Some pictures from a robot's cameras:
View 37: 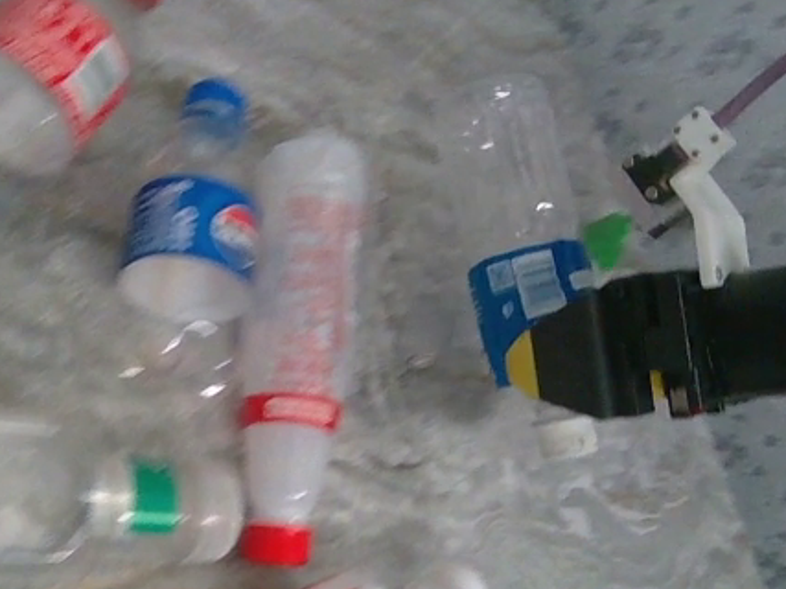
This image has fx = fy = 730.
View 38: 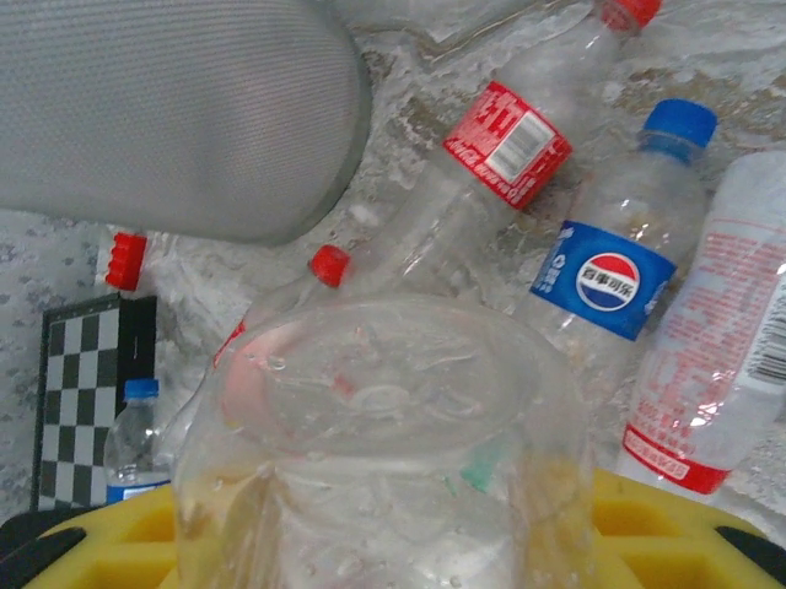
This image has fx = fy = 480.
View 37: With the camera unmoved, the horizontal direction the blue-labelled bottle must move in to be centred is right.
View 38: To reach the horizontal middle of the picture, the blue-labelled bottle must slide left.
